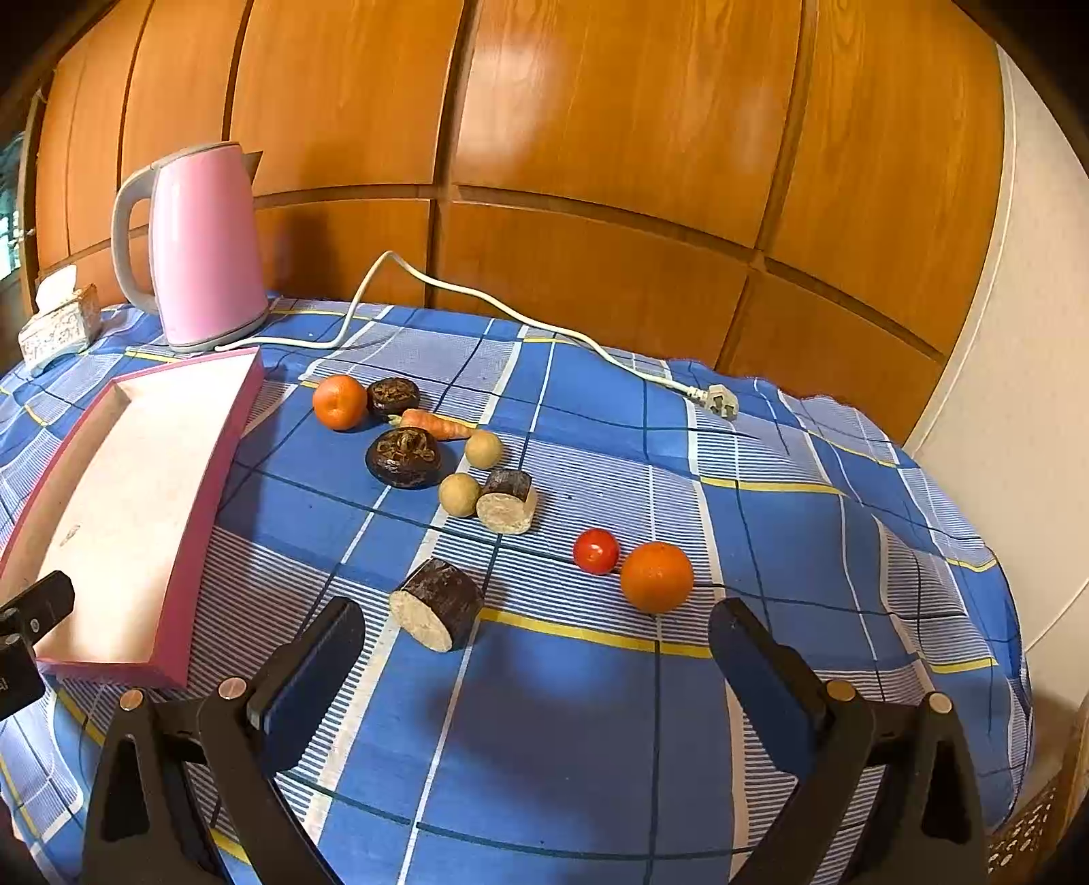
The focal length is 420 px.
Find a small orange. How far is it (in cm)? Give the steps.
Location: (655, 572)
Edge pixels: (624, 593), (689, 561)
Apparent size = sqrt((689 - 624)**2 + (593 - 561)**2) = 72 px
Physical size ~ 3.7 cm
Distance from the camera = focal length * physical size / apparent size = 420 * 3.7 / 72 = 21.6 cm
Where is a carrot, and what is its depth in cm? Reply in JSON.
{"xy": [444, 428], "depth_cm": 29.6}
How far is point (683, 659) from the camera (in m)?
0.19
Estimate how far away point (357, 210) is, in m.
0.42
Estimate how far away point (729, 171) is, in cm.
34.1
